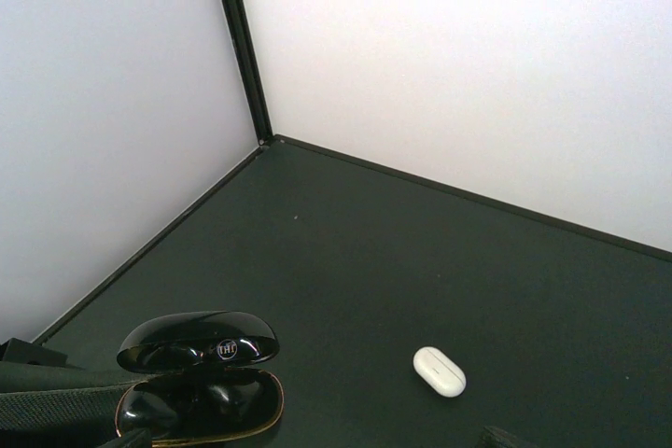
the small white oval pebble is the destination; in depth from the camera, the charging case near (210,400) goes farther
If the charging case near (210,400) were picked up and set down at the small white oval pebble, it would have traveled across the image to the right.
